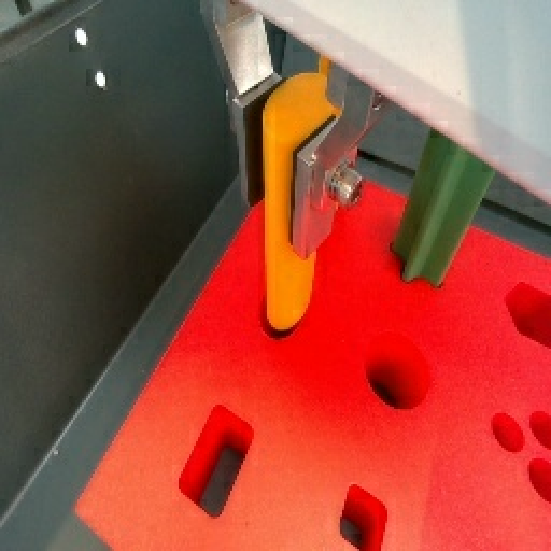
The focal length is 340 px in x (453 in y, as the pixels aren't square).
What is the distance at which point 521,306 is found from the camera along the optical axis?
22.1cm

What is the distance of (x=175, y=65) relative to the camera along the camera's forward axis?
25.2cm

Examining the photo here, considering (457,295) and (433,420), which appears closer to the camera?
(433,420)

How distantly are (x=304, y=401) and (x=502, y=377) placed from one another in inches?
4.33

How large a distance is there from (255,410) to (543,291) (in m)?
0.19

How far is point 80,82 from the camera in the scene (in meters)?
0.20

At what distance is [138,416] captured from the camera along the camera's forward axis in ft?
0.56

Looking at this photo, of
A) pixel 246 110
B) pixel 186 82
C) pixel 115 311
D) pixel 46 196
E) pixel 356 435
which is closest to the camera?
pixel 246 110

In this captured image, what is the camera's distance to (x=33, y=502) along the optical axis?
0.20m

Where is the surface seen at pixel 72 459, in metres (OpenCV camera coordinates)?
(-0.123, 0.087, 0.208)

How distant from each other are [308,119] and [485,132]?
0.227 ft

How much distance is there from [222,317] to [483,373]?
148mm

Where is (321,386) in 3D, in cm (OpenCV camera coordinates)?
(2.8, 4.5, 18.0)

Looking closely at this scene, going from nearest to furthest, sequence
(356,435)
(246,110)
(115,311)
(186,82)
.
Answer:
1. (246,110)
2. (356,435)
3. (115,311)
4. (186,82)

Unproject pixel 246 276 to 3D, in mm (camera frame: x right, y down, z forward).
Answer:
(-15, 1, 215)

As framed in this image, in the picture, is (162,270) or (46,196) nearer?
(46,196)

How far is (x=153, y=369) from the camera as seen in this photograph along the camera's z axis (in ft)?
0.78

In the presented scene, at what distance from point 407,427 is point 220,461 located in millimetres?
110

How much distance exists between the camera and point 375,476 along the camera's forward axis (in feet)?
0.52

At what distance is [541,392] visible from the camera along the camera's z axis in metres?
0.18

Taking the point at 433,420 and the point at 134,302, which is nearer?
the point at 433,420

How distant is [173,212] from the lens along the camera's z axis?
274 mm

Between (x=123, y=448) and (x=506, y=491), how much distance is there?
183 millimetres
